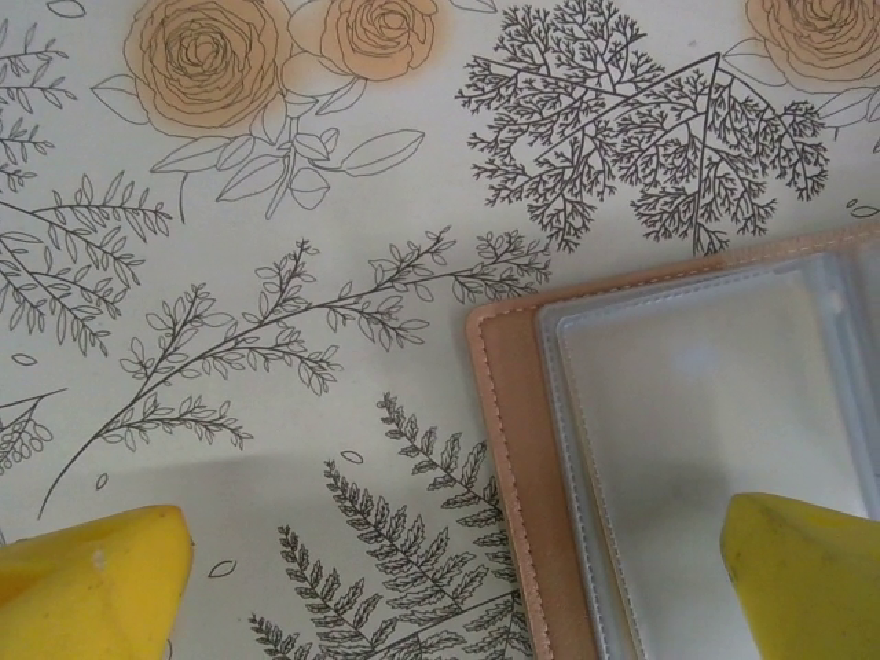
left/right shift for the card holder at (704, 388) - Right by 6 centimetres
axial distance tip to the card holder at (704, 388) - 3 centimetres
